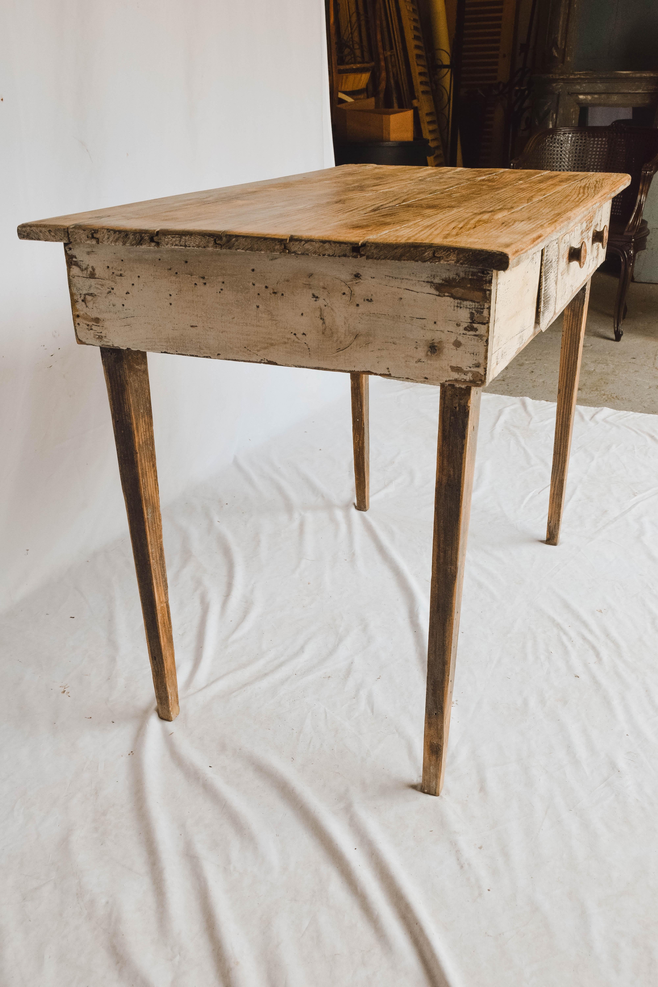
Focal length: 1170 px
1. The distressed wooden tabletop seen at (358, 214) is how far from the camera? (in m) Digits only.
1.91
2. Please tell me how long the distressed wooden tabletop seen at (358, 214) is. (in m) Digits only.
1.00
